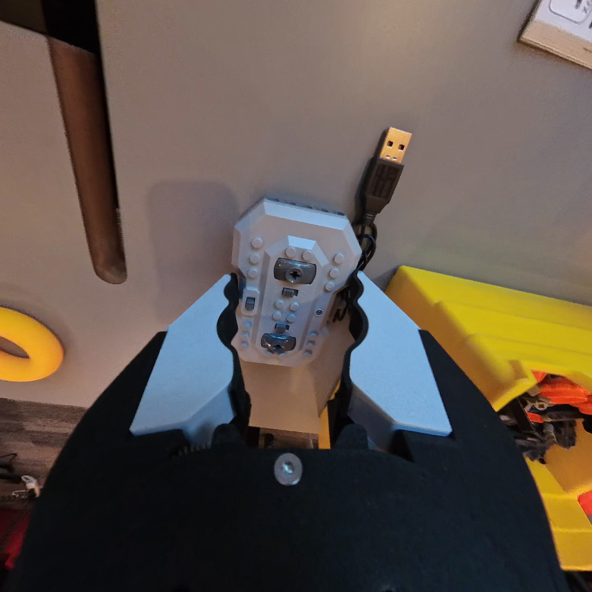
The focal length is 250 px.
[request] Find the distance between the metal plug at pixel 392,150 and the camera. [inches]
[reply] 5
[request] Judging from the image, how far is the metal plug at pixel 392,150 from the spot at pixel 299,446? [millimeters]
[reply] 1550
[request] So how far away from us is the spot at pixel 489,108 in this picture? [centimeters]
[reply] 12
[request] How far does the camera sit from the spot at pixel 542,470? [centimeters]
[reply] 28
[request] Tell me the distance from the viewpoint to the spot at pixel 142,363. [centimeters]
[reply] 8
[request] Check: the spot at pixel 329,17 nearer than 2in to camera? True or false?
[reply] False
